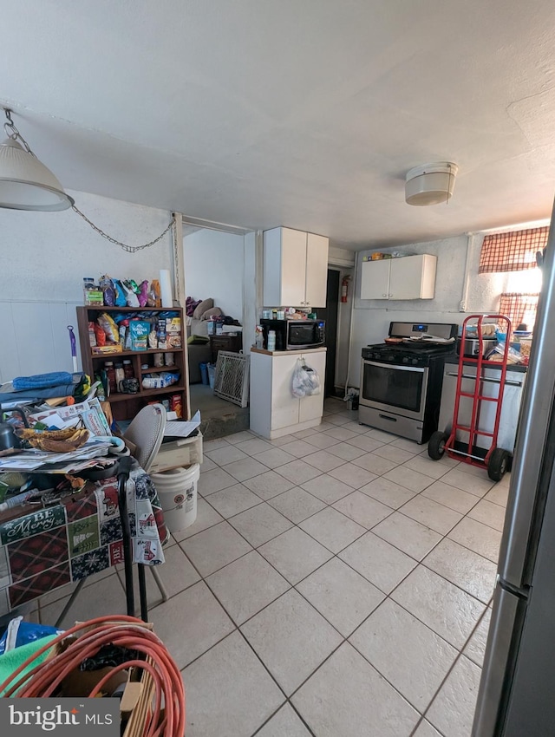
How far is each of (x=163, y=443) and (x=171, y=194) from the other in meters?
1.82

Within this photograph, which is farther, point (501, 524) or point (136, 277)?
point (136, 277)

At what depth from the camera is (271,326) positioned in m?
3.31

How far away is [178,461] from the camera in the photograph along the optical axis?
2.03m

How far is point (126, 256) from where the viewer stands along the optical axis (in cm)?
260

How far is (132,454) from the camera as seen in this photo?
142cm

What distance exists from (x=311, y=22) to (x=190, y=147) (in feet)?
3.01

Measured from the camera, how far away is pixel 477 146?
1588mm

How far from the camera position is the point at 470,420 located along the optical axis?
290 centimetres

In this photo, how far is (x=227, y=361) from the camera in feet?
13.0

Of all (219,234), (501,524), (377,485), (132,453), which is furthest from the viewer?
(219,234)

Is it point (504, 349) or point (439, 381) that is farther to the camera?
point (439, 381)

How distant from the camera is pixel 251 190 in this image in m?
2.22

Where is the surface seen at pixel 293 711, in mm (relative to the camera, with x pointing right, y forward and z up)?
(55, 1063, -1173)

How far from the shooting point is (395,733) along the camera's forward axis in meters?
1.01

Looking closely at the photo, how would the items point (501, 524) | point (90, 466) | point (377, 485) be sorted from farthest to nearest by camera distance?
1. point (377, 485)
2. point (501, 524)
3. point (90, 466)

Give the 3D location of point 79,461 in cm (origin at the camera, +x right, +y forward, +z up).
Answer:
(-66, 104, -31)

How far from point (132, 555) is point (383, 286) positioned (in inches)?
146

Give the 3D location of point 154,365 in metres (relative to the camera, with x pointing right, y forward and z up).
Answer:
(-1.05, 2.66, 0.03)

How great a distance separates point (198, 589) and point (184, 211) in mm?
2815

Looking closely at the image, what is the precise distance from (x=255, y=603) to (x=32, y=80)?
235cm

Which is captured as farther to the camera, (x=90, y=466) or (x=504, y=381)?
(x=504, y=381)

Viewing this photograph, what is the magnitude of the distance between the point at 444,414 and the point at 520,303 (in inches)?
51.0
